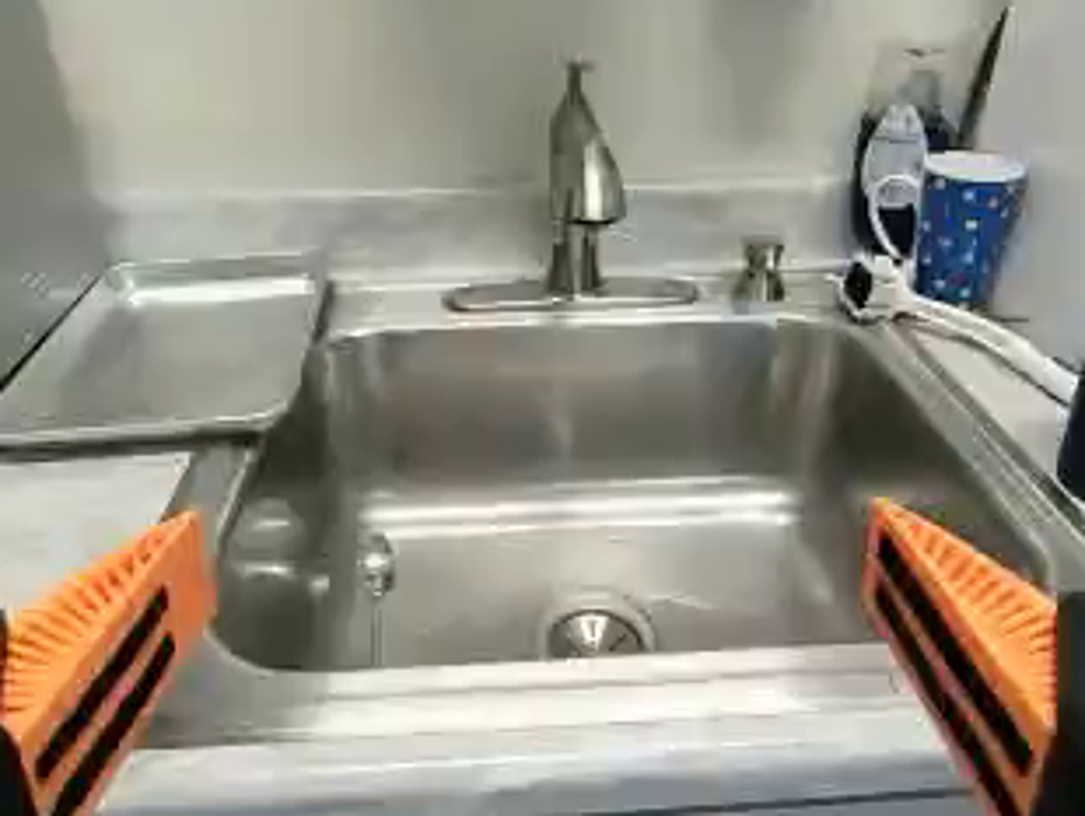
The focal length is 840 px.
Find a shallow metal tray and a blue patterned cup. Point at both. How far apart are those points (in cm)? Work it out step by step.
Shallow metal tray: pixel (159, 348), depth: about 75.2 cm
Blue patterned cup: pixel (960, 222), depth: about 77.0 cm
Offset across the image: about 74.1 cm
Depth offset = 77.0 - 75.2 = 1.8 cm
Total distance = sqrt(offset across the image^2 + depth offset^2) = sqrt(74.1^2 + 1.8^2) = 74.1 cm
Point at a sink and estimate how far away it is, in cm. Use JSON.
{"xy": [600, 474], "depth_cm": 87.7}
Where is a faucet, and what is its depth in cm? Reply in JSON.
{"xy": [586, 187], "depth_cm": 61.4}
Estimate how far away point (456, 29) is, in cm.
83.2
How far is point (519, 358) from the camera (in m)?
0.83
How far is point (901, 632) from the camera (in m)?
0.17
